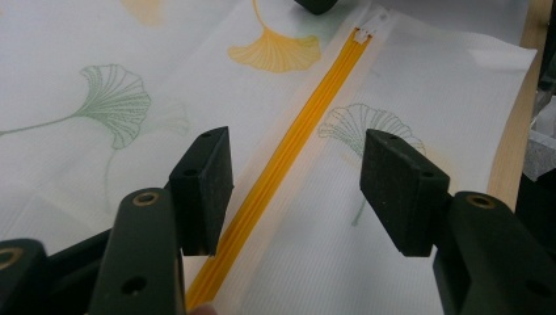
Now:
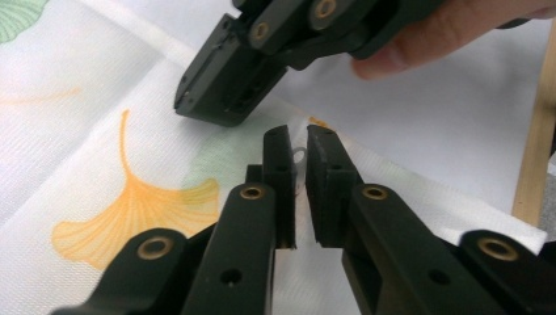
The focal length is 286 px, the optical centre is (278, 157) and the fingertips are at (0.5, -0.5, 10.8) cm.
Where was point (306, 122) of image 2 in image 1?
[369, 9]
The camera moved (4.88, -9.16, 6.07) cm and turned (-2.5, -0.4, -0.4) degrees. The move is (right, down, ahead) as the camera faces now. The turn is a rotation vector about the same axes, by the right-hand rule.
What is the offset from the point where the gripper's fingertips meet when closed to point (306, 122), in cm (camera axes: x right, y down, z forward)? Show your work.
In image 1: (369, 9)
Lens distortion: small
Without the rotation = (369, 9) rotated by (2.5, 0.4, 0.4) degrees = (375, -7)
Shift in y = -7 - 122 = -129 px
Pixels from centre = -7 - 157 = -164 px
Depth = (focal length * move down - pixels from centre * move ahead) / shift = (286 * (-9.16) - (-164) * 6.07) / (-129) = (-2619.76 - (-995.48)) / (-129) = -1624.28 / (-129) = 12.6 cm
Right of the camera = (x - centre x) * depth / focal length = (306 - 278) * 12.6 / 286 = 1.2 cm
Down from the camera = (y - centre y) * depth / focal length = (122 - 157) * 12.6 / 286 = -1.5 cm
From the fingertips = (right, down, depth) - fingertips = (1.2, -1.5, 12.6) - (0.5, -0.5, 10.8) = (0.7, -1.0, 1.8) cm
Between the fingers? no
